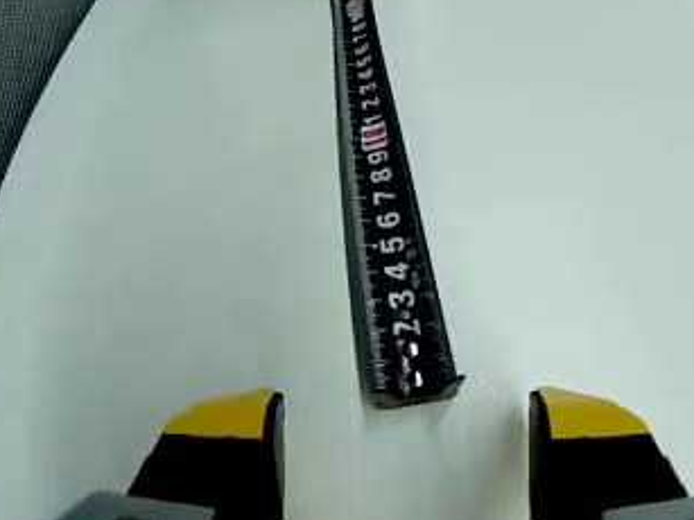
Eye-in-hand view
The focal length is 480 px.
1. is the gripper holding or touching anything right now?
No, the jaws are open and nothing is between them.
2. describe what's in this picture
A black tape measure blade with white numbers and a bent end hook extends across a plain white surface, with two black and yellow gripper fingers at the bottom edge.
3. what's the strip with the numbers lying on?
It's on a plain white surface.
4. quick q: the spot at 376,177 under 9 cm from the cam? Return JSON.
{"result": false}
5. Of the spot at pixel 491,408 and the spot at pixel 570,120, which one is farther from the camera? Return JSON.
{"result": "spot at pixel 570,120"}
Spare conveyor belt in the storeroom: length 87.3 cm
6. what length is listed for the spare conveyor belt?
87.3 cm
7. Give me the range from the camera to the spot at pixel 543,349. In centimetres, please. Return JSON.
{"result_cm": 14.4}
